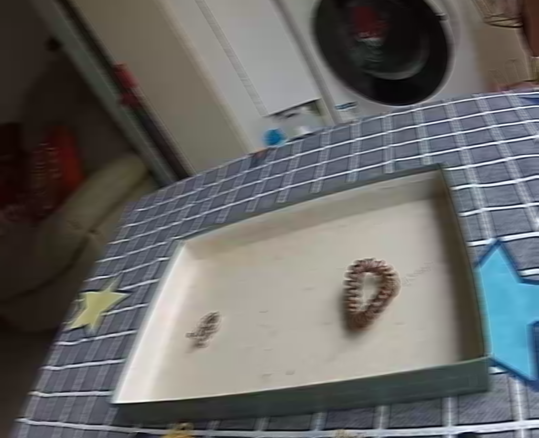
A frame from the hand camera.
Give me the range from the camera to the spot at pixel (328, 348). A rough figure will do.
around 29 centimeters

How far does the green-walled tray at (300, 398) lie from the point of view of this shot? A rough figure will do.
around 24 centimeters

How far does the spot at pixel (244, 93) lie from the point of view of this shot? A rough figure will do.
around 157 centimeters

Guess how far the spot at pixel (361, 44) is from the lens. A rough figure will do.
around 132 centimeters

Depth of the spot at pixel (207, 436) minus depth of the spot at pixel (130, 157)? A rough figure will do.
around -123 centimeters

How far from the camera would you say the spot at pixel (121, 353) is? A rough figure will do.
around 41 centimeters

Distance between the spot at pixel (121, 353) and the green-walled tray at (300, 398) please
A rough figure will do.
around 25 centimeters

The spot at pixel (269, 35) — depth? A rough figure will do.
around 146 centimeters

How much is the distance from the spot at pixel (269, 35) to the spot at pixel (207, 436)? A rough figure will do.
around 146 centimeters

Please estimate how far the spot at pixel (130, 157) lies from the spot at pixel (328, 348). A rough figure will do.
around 138 centimeters

